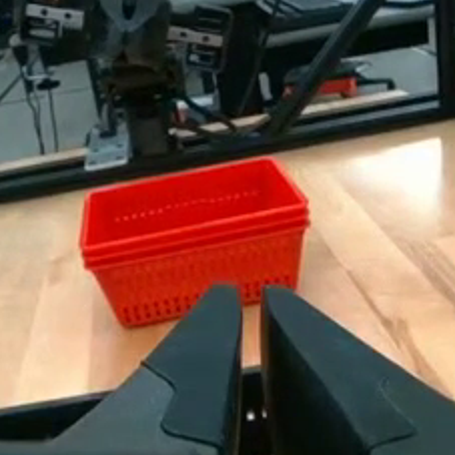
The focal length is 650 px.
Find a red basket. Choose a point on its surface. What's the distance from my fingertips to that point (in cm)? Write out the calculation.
Where the fingertips would meet: pixel (246, 320), depth ≈ 11.0 cm
Red basket: pixel (195, 229), depth ≈ 42.4 cm
Forward = object depth - fingertip depth = 42.4 - 11.0 = 31.4 cm
Right of the fingertips ≈ -0.4 cm
Down from the fingertips ≈ -0.4 cm
Total distance = √(forward² + right² + down²) = √(31.4² + (-0.4)² + (-0.4)²) = 31.4 cm
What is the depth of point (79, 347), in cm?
44.3
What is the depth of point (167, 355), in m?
0.079
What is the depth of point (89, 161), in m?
0.773
